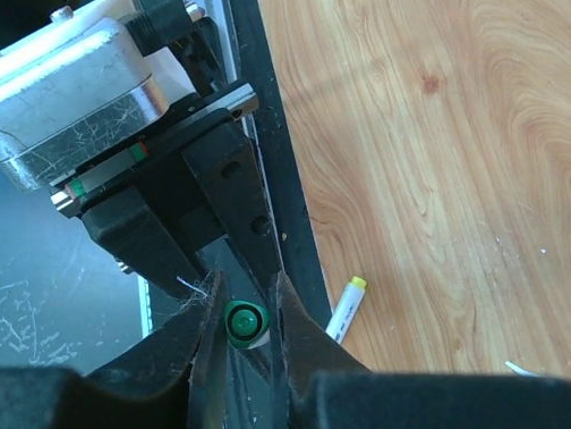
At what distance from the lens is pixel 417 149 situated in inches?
13.80

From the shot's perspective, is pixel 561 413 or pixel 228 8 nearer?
pixel 561 413

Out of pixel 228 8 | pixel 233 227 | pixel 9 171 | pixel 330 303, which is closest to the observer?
pixel 9 171

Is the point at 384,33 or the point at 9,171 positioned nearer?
the point at 9,171

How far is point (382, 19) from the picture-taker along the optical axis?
39.8cm

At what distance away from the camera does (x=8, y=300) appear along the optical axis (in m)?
0.487

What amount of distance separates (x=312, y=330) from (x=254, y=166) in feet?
0.276

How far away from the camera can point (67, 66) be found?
10.4 cm

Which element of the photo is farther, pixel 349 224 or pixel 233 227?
pixel 349 224

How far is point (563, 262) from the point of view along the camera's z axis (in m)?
0.289

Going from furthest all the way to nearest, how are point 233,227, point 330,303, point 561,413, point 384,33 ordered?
1. point 384,33
2. point 330,303
3. point 233,227
4. point 561,413

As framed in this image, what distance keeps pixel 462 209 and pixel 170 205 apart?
214 millimetres

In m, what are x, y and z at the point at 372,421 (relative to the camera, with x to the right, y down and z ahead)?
(0.006, 0.013, 0.032)

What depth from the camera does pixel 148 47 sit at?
0.119 m

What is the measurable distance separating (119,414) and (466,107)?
0.345 meters

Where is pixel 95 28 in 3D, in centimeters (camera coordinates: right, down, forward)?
(-4.3, -4.2, 10.8)

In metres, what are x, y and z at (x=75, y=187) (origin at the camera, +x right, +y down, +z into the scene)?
(-0.069, -0.009, 0.158)

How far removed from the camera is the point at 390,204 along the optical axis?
346 millimetres

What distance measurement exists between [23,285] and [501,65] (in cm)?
47.3

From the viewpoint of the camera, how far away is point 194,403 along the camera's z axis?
0.074m

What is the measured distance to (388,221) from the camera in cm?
34.3

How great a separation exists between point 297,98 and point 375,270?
163 mm

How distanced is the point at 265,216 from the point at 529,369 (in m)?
0.195
